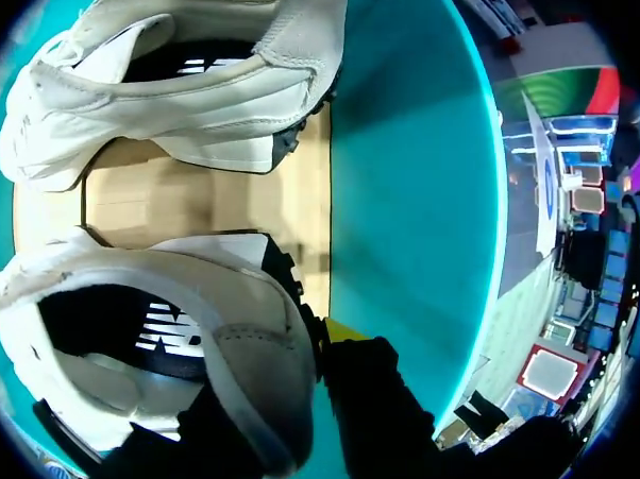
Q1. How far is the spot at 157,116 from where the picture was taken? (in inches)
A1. 2.4in.

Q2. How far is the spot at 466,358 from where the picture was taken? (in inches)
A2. 2.6in.

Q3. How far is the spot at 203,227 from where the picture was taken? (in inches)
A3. 5.7in.

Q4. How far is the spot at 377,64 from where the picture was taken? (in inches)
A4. 4.0in.

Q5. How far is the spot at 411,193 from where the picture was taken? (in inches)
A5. 3.8in.

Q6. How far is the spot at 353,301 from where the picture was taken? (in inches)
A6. 5.9in.

